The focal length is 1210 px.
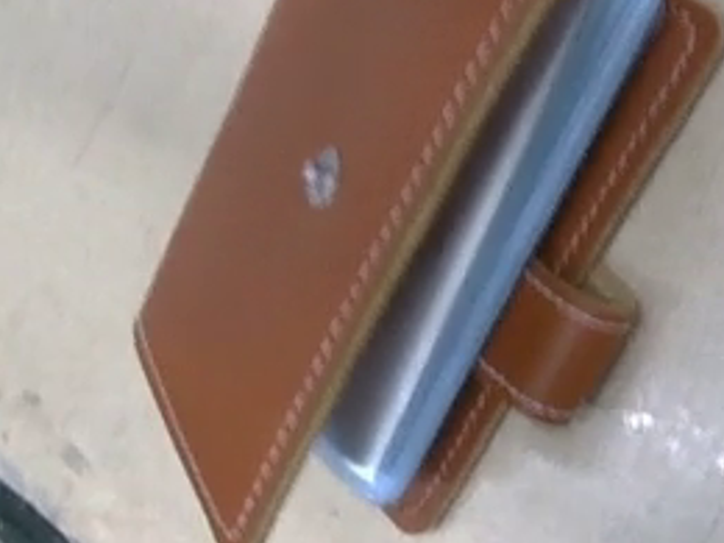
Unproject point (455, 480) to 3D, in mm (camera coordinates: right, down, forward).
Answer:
(16, 36, 208)

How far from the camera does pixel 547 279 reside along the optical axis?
185 mm

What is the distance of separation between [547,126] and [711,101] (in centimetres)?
2.7

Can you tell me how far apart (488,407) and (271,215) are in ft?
0.15

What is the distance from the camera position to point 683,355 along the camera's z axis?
18.2cm

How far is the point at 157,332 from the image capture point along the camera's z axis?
0.707 feet

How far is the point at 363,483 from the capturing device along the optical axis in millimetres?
200

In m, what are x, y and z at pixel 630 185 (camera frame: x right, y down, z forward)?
(0.041, -0.013, 0.184)

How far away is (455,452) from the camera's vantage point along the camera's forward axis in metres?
0.20

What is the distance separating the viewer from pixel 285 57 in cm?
19.9

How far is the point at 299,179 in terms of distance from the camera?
186 mm

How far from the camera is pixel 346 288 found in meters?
0.17

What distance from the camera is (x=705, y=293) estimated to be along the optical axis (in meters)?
0.18

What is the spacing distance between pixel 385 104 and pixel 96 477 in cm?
14.3

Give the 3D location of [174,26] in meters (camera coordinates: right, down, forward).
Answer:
(-0.035, -0.048, 0.257)
